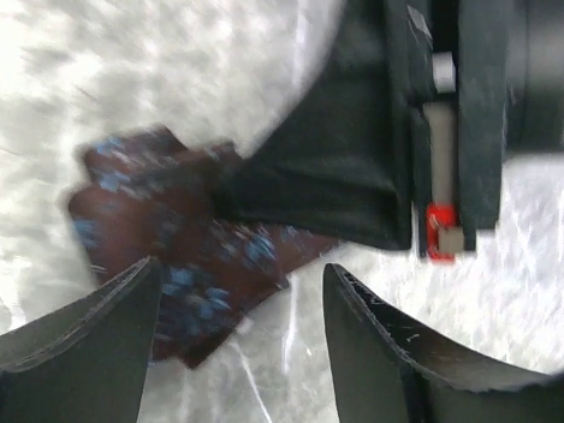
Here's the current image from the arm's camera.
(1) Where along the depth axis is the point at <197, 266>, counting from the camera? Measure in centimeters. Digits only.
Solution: 17.0
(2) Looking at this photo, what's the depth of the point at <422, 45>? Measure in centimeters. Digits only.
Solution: 12.0
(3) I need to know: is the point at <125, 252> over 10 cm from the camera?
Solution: yes
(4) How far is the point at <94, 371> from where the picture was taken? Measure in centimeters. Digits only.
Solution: 9.1
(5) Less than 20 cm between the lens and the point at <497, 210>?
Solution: yes
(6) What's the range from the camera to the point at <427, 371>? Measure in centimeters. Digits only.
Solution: 6.8
